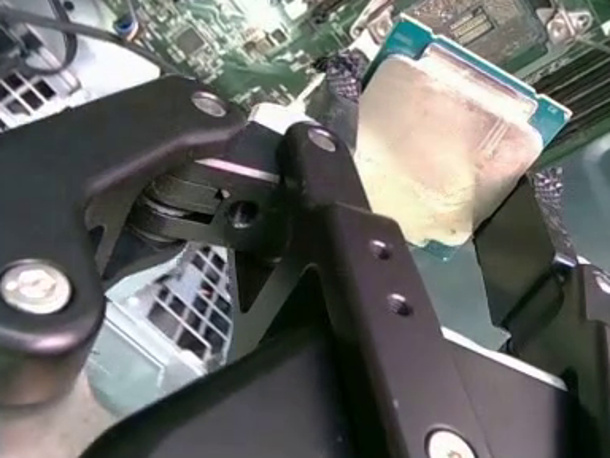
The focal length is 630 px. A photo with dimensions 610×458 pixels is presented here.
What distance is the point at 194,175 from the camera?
100 mm

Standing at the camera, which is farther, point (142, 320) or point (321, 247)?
point (142, 320)

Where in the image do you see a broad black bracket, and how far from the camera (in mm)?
(38, 218), 72 mm

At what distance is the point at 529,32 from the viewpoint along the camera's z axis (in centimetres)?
29.2

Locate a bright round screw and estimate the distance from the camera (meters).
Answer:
[450, 457], 0.061 meters

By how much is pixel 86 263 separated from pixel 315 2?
0.832 ft

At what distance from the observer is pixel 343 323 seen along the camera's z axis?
0.075 metres

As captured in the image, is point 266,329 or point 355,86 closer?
point 266,329

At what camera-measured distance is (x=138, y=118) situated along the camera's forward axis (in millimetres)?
94

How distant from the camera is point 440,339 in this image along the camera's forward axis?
7.6 cm

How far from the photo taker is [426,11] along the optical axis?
29.4 centimetres

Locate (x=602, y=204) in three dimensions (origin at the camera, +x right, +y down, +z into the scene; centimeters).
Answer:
(14.3, -1.2, 28.8)

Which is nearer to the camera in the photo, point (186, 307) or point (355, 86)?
point (355, 86)

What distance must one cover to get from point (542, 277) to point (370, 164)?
0.152 feet

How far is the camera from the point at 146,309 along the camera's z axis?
33.9 centimetres

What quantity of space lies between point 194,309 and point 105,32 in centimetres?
15.4

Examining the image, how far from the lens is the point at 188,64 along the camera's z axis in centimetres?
33.1

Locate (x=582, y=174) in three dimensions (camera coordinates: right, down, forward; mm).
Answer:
(144, -28, 313)

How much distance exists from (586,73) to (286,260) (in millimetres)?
263
